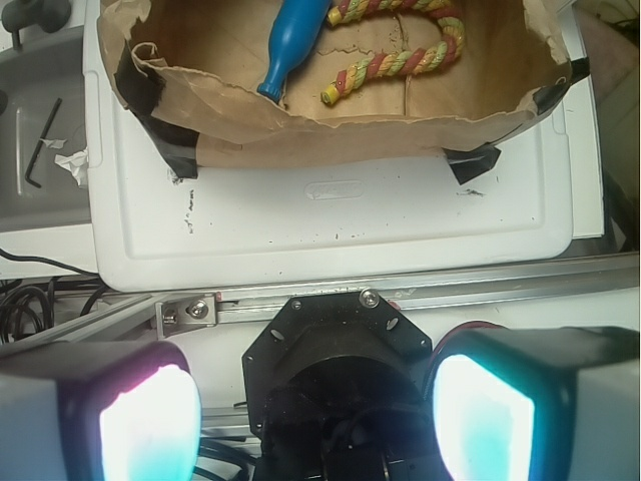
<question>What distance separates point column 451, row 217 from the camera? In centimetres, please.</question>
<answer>Roughly 29.0 cm.</answer>
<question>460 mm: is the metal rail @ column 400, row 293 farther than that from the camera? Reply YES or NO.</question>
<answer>NO</answer>
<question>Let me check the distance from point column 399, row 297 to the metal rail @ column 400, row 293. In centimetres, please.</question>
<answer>Close to 0.4 cm.</answer>
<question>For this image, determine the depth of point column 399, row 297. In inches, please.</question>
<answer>Depth: 11.7 in.</answer>
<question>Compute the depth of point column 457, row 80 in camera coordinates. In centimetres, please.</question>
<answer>Its depth is about 26.6 cm.</answer>
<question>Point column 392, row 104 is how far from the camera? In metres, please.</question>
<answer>I'd say 0.274 m.</answer>
